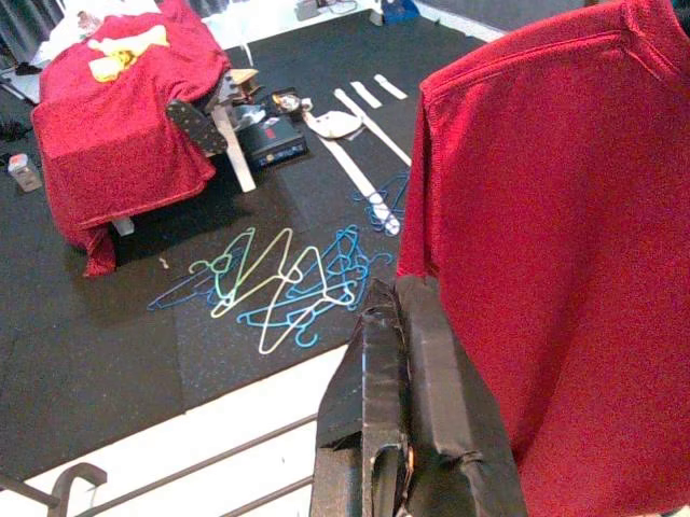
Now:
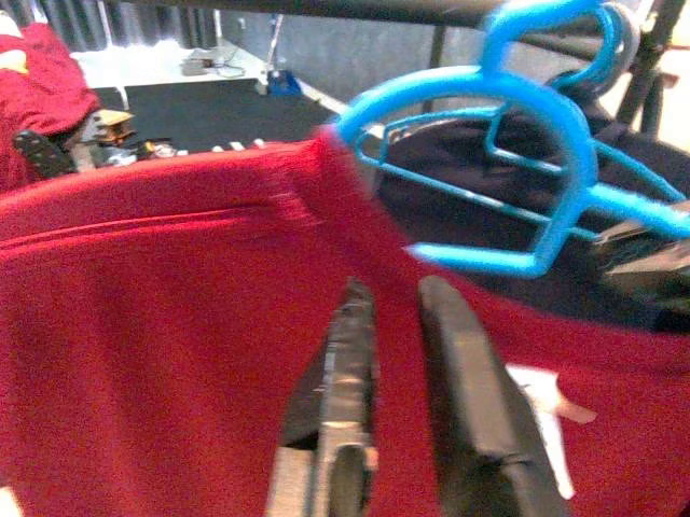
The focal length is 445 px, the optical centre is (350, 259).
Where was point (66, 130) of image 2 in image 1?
[205, 94]
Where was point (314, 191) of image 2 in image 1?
moved
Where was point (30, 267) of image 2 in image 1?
moved
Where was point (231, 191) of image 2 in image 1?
moved
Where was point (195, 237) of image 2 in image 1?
moved
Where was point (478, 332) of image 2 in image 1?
on the gripper
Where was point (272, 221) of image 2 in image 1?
moved
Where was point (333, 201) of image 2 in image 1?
moved
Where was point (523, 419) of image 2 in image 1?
on the gripper
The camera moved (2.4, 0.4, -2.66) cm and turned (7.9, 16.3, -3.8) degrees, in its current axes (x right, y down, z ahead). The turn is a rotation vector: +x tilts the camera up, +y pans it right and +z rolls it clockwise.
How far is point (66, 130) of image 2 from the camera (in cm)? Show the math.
Same point in image 1: (205, 94)
Lens distortion: small
Without the rotation = (205, 94) rotated by (-7.9, -16.3, 3.8) degrees = (68, 129)
Parallax in x = 68 - 66 = 2 px, too small to triangulate
Estimated depth: about 105.6 cm
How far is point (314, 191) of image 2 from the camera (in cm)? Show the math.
Same point in image 1: it moved, so can't triangulate
Estimated depth: about 13.2 cm
